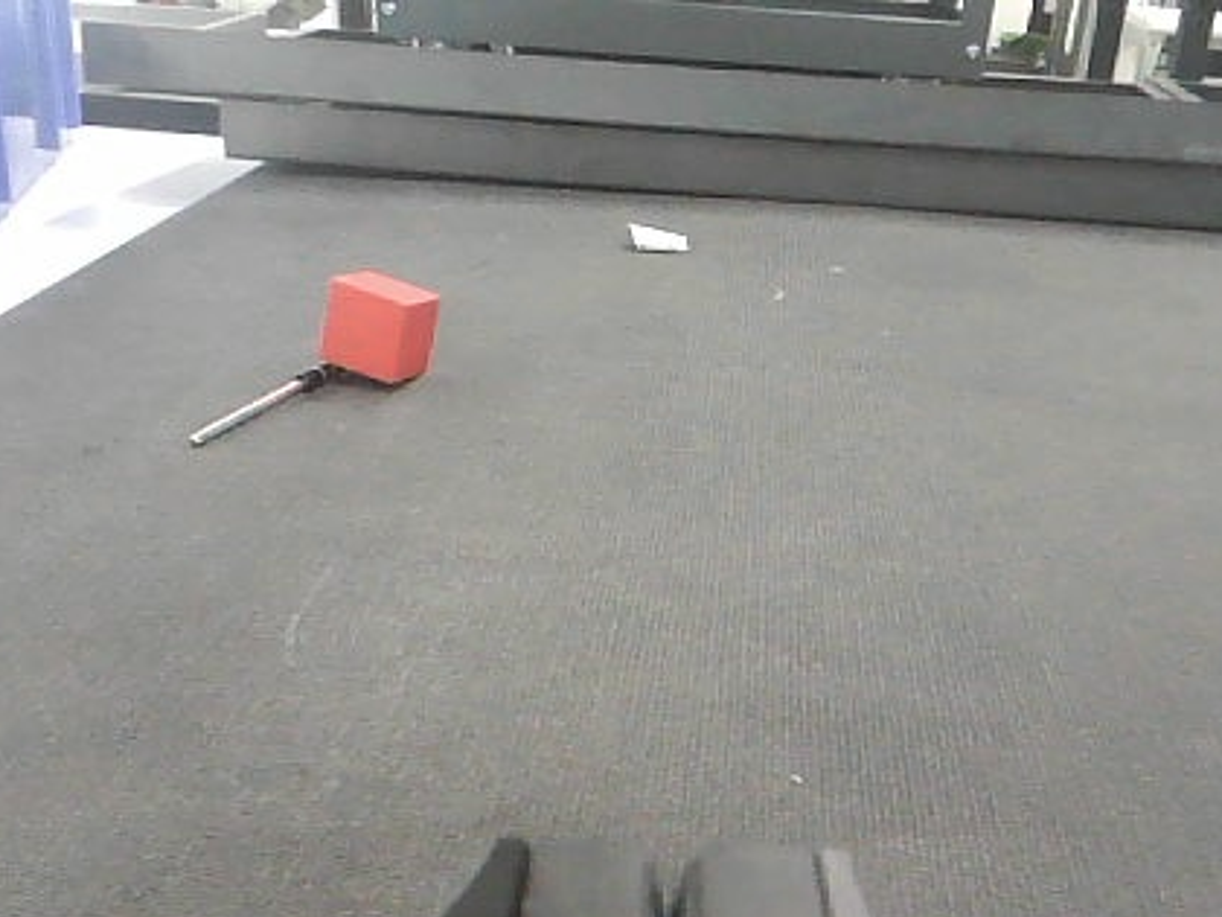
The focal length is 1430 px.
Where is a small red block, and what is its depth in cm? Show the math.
Position in the image: (376, 327)
Edges: (327, 318), (431, 335)
Apparent span = √((431 − 327)² + (335 − 318)²) = 105 px
Physical span ≈ 4.4 cm
Distance from the camera = focal length × physical span / apparent span = 1430 × 4.4 / 105 = 59.9 cm
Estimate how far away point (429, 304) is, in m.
0.609
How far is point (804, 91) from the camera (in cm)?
98.2
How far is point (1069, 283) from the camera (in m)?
0.817
